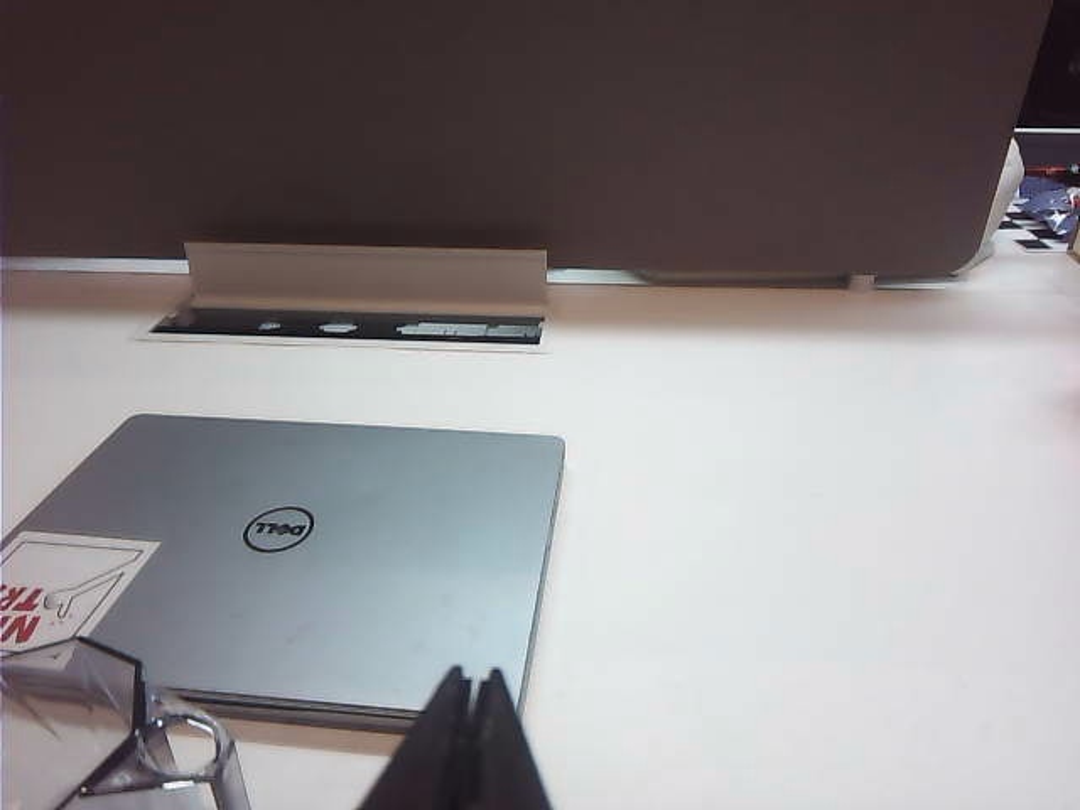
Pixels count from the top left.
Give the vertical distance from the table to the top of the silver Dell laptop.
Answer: 0.9 in
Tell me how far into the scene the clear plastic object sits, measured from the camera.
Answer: 14.6 in
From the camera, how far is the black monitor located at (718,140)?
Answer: 27.6 in
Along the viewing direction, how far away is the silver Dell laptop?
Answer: 16.9 in
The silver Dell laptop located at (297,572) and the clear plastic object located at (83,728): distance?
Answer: 4.7 in
